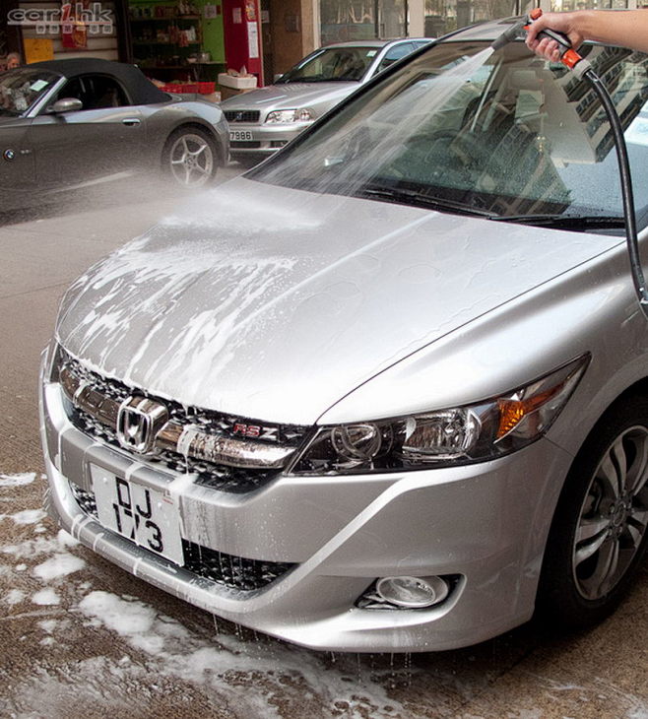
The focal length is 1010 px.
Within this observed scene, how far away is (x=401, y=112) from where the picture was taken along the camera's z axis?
3.86m

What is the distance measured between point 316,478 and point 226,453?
24 centimetres

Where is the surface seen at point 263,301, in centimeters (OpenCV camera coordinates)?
(-16, -15, 271)

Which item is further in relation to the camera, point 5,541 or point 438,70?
point 438,70

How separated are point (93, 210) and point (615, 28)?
7098 millimetres

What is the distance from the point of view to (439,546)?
7.59ft

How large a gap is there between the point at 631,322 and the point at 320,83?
10265 millimetres

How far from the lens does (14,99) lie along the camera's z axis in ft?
30.4

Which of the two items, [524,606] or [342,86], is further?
[342,86]

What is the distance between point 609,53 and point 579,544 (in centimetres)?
178

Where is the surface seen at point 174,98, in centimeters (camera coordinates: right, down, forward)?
(-157, -275, 1063)

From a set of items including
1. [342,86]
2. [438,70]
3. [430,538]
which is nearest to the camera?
[430,538]

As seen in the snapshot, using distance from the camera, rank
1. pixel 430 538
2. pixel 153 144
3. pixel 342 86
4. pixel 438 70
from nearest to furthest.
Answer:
pixel 430 538 < pixel 438 70 < pixel 153 144 < pixel 342 86

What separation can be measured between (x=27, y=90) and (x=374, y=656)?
792 cm

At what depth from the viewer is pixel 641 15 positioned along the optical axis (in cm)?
293

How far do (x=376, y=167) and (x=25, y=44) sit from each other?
504 inches

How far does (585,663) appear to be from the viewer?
2.68m

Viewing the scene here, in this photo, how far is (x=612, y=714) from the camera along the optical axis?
2479 millimetres

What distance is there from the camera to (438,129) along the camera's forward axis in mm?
3631

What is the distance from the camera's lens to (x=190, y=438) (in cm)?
246

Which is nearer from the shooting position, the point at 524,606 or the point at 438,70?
the point at 524,606

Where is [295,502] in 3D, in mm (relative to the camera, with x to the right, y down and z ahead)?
(-64, 328, 2312)

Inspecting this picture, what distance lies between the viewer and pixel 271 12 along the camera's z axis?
766 inches
